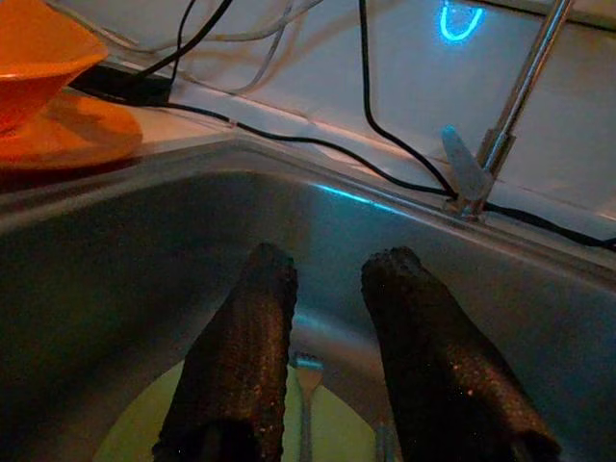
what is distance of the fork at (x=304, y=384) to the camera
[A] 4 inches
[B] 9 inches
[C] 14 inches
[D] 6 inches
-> [C]
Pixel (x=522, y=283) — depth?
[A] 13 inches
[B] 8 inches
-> [A]
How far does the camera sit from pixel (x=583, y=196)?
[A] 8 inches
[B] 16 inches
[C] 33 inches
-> [B]
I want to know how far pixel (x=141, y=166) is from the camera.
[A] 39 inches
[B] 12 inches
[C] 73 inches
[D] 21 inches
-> [B]
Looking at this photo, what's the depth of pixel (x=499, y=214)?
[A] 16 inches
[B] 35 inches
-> [A]
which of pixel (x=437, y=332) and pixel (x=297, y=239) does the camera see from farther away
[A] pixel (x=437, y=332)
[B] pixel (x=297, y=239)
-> [B]
